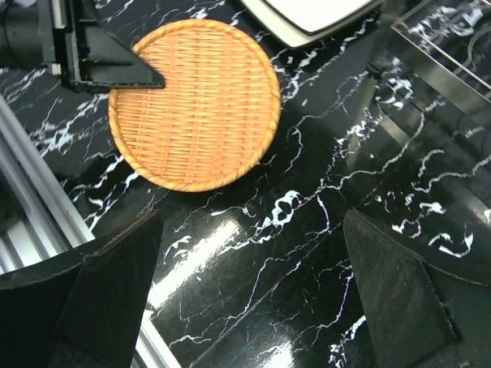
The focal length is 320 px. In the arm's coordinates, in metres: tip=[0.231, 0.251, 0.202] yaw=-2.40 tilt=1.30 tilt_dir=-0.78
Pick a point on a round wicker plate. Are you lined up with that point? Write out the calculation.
Round wicker plate: at (192, 134)
Going straight down, the gripper lands at: (286, 272)
Offset right in the image ≈ -0.088 m
Offset up in the image ≈ 0.133 m
Image right, in the arm's axes = (cos(yaw), sin(yaw)) = (cos(-2.40), sin(-2.40)) = (-0.737, -0.675)
Image up, in the arm's axes = (-sin(yaw), cos(yaw)) = (0.675, -0.737)
Move = offset right × image right + offset up × image up = -0.088 × (-0.737, -0.675) + 0.133 × (0.675, -0.737) = (0.155, -0.039) m
New position = tip + move = (0.231, 0.251) + (0.155, -0.039) = (0.386, 0.212) m
Length of the move = √(0.155² + (-0.039)²) = 0.160 m
Lined up (within 0.02 m)? 0.160 ≥ 0.02, so no
